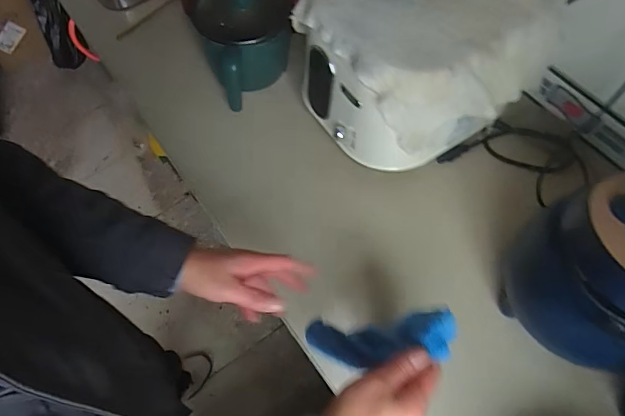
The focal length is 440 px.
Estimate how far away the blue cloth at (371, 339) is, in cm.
49.5
